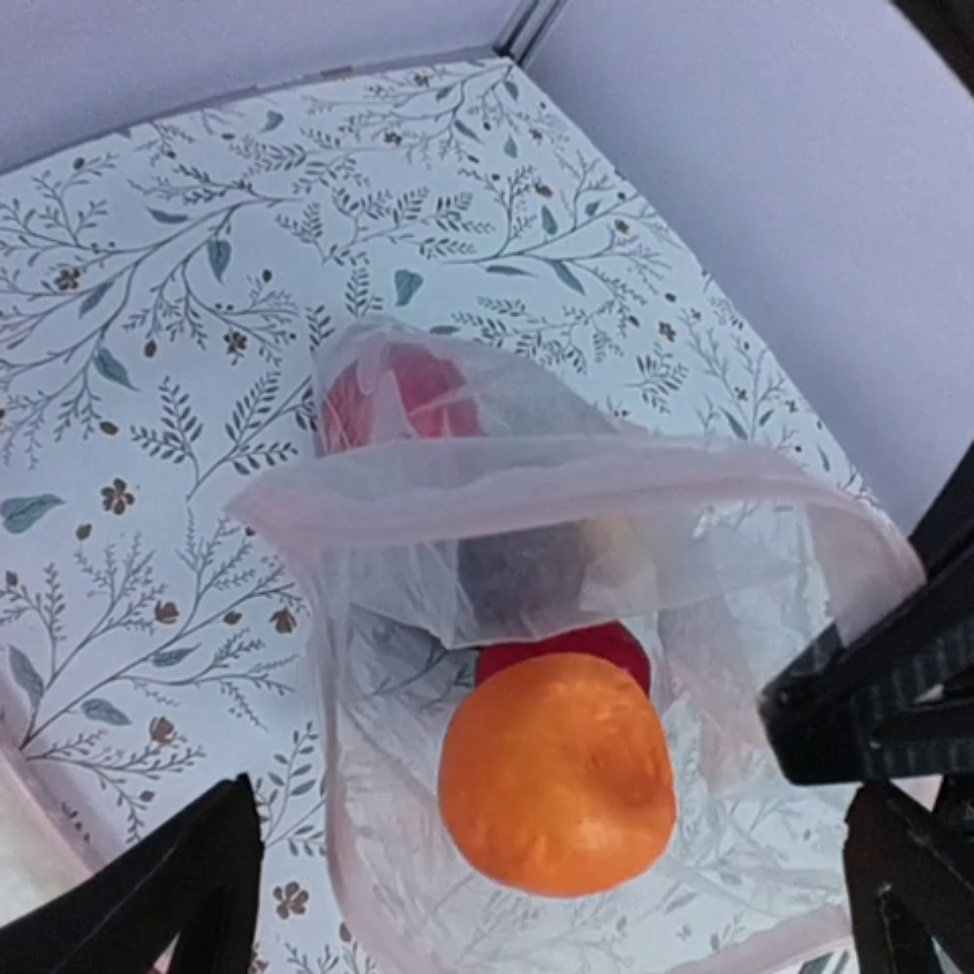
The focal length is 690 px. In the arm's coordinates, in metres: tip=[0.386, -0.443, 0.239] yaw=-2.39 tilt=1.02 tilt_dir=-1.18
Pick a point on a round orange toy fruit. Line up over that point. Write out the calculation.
Round orange toy fruit: at (554, 790)
Spot straight below the gripper: (297, 802)
Error right in the picture ~ 0.042 m
Error up in the picture ~ 0.009 m
Picture right, in the arm's axes = (cos(yaw), sin(yaw)) = (cos(-2.39), sin(-2.39)) = (-0.731, -0.683)
Picture up, in the arm's axes = (-sin(yaw), cos(yaw)) = (0.683, -0.731)
Move = error right * picture right + error up * picture up = 0.042 * (-0.731, -0.683) + 0.009 * (0.683, -0.731) = (-0.025, -0.035) m
Target = tip + move = (0.386, -0.443) + (-0.025, -0.035) = (0.361, -0.478) m
Length of the move = sqrt((-0.025)**2 + (-0.035)**2) = 0.043 m
Already lined up (within 0.02 m)? 0.043 >= 0.02, so no
